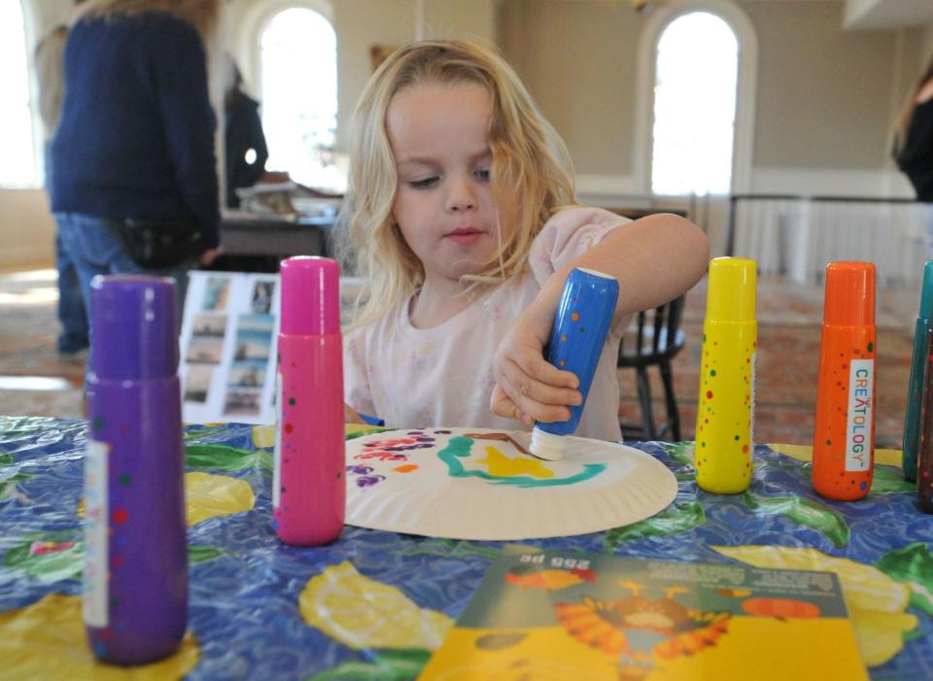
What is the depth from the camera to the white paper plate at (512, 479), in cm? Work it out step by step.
Opposite edges: (345, 483), (679, 486)
True size parallel to the image plane ~ 22.1 cm
Apparent size = sqrt((679 - 345)**2 + (486 - 483)**2) = 334 px
Focal length ~ 820 px
Depth = focal length * true size / apparent size = 820 * 22.1 / 334 = 54.3 cm
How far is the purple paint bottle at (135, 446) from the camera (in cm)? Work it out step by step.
Opposite edges: (133, 276), (133, 666)
True size parallel to the image plane ~ 15.3 cm
Apparent size = 666 - 276 = 390 px
Depth = focal length * true size / apparent size = 820 * 15.3 / 390 = 32.2 cm
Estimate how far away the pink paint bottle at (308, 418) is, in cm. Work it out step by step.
Opposite edges: (310, 256), (308, 545)
True size parallel to the image plane ~ 15.1 cm
Apparent size = sqrt((310 - 308)**2 + (545 - 256)**2) = 289 px
Depth = focal length * true size / apparent size = 820 * 15.1 / 289 = 42.8 cm
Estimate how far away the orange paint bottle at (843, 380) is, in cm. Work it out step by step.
Opposite edges: (849, 262), (842, 500)
True size parallel to the image plane ~ 15.4 cm
Apparent size = sqrt((849 - 842)**2 + (500 - 262)**2) = 238 px
Depth = focal length * true size / apparent size = 820 * 15.4 / 238 = 53.1 cm
